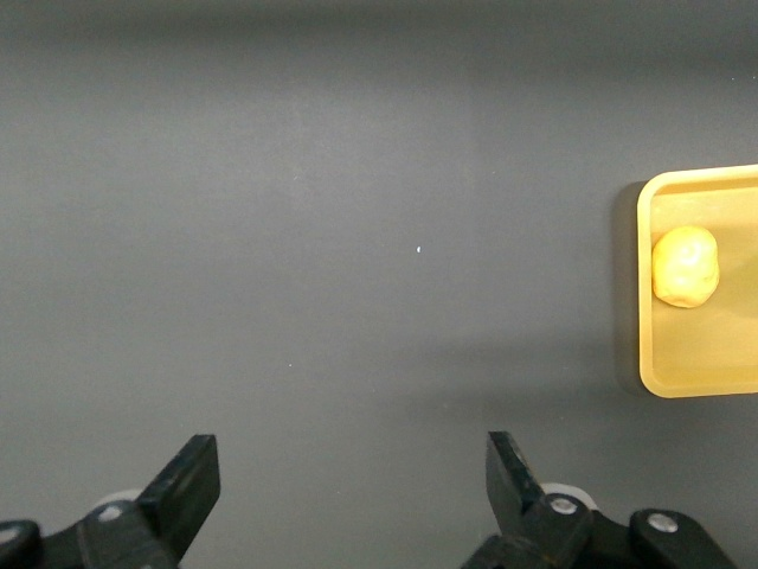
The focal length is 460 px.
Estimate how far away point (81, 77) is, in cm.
54.7
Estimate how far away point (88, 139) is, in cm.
55.5
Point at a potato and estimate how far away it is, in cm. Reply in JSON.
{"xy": [686, 267], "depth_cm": 49.6}
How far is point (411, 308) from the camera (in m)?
0.56
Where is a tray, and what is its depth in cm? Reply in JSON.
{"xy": [711, 357], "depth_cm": 55.3}
